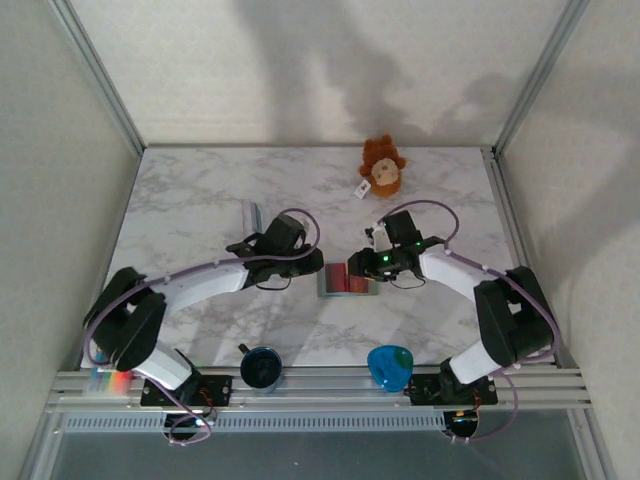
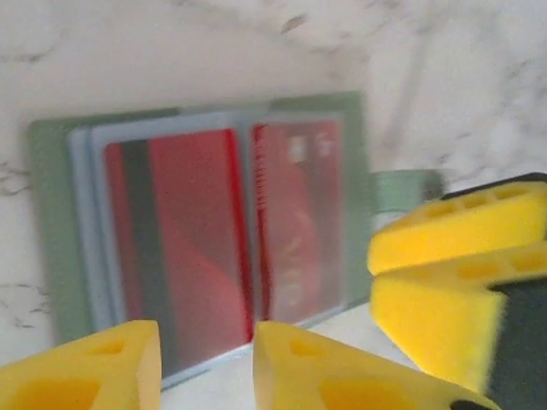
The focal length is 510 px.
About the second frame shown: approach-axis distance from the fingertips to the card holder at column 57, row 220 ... 7.3 cm
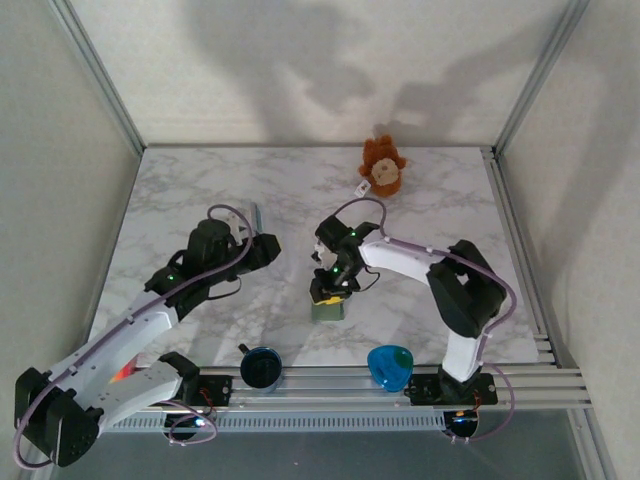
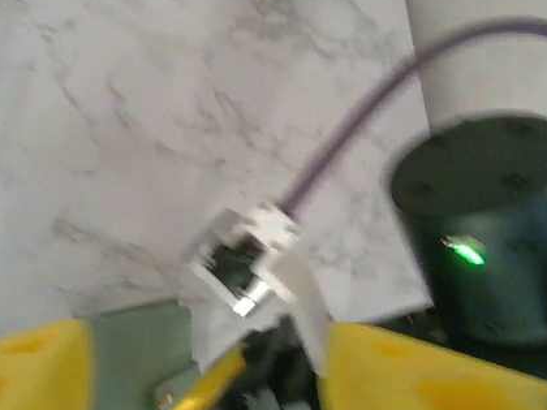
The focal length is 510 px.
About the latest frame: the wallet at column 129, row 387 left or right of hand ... left
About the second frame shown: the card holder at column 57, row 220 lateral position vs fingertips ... left by 5.0 cm
